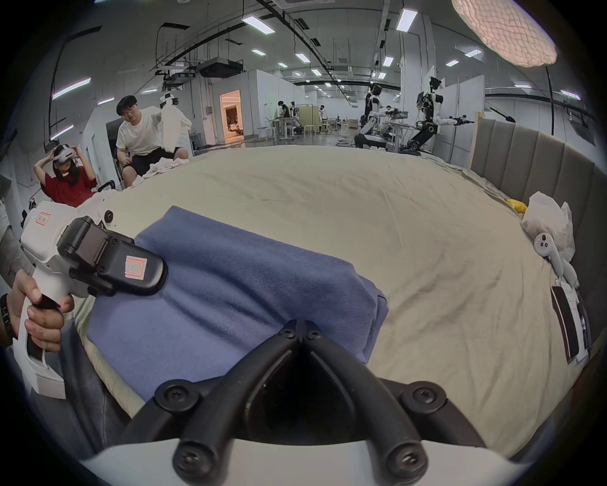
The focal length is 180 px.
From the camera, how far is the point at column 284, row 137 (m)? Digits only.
5.06
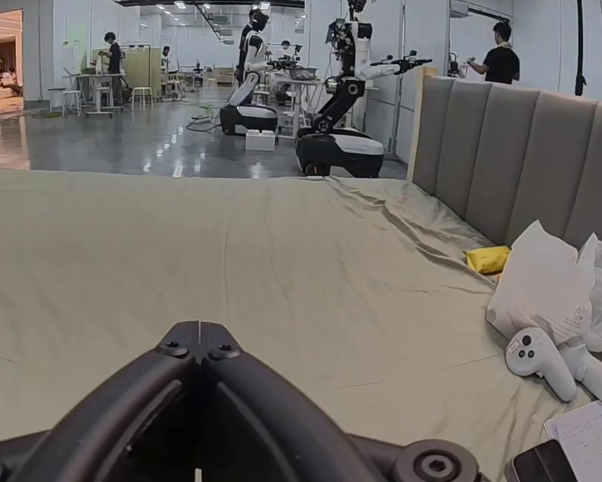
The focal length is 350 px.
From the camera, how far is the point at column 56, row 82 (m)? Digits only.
4.77
